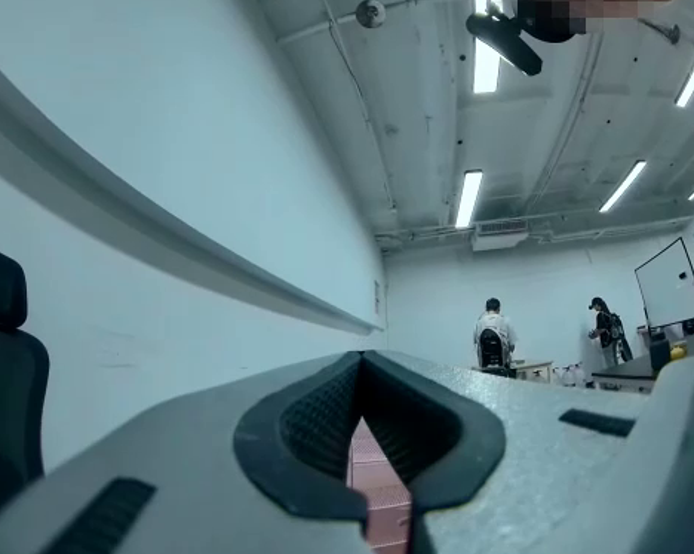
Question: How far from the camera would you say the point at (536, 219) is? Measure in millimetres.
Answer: ~3452 mm.

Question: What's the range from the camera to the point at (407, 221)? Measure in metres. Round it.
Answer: ~3.96 m.

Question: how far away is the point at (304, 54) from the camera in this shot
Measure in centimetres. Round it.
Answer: ~128 cm.

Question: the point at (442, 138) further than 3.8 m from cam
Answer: No.

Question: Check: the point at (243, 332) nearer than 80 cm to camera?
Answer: No.

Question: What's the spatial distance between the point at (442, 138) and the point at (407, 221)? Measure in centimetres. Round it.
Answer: ~184 cm.

